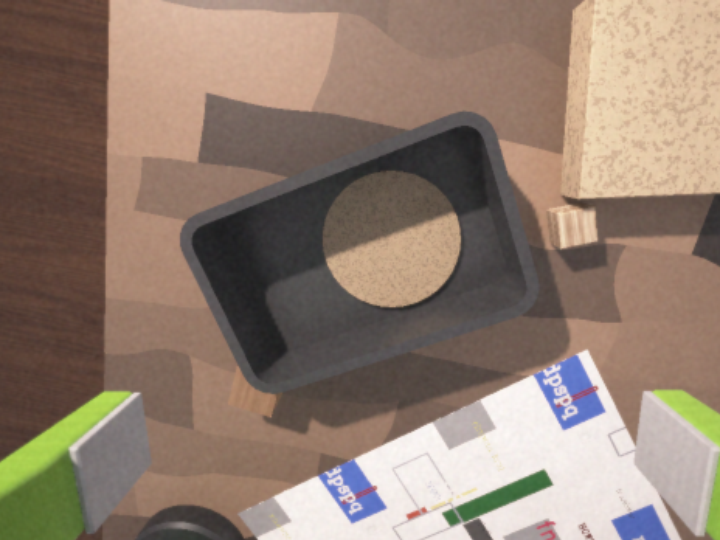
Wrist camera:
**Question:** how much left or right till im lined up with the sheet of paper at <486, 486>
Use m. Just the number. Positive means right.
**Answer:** 0.076

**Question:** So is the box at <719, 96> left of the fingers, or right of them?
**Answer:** right

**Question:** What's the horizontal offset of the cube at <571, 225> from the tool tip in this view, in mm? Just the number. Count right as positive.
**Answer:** 108

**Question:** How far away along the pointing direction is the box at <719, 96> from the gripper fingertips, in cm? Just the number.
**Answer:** 16.5

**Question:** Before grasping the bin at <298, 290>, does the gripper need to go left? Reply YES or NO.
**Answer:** YES

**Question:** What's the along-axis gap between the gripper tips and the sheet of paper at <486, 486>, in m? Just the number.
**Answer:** 0.210

